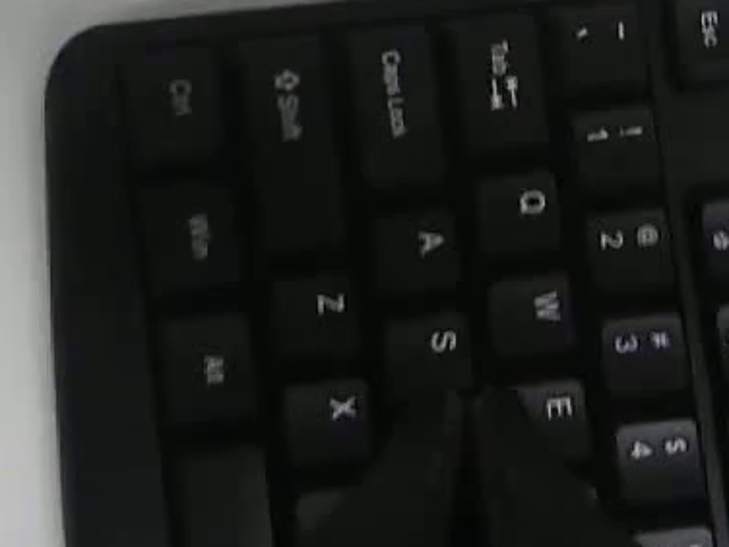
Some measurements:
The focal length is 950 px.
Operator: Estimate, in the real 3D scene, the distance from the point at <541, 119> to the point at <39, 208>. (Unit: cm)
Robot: around 9.6 cm
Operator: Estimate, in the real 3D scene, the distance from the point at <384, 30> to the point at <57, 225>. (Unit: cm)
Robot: around 6.8 cm
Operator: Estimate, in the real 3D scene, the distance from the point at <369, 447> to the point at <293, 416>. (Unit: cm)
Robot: around 1.4 cm
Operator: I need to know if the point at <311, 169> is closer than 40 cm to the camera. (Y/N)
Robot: Y
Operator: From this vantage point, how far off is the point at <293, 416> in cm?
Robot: around 16.9 cm
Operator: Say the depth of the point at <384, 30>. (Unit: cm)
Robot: around 16.9 cm
